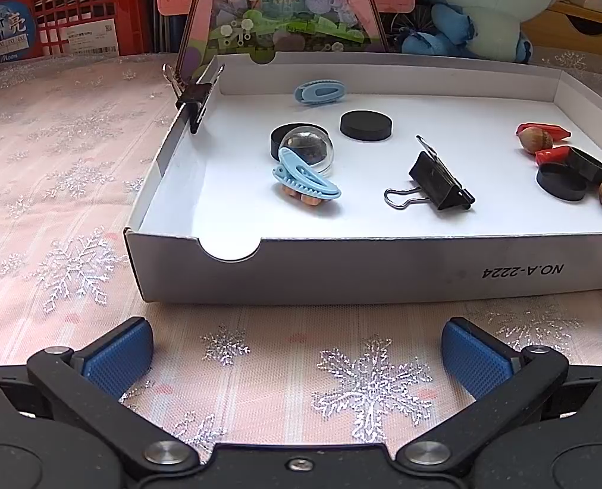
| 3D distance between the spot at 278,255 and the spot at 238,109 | 189 mm |
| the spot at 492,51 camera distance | 329 mm |
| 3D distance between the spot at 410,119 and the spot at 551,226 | 131 mm |
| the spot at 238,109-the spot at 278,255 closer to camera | the spot at 278,255 |
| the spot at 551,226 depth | 207 mm |
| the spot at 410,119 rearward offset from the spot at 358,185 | 65 mm |
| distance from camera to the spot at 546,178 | 230 mm |
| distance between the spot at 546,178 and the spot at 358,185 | 113 mm |
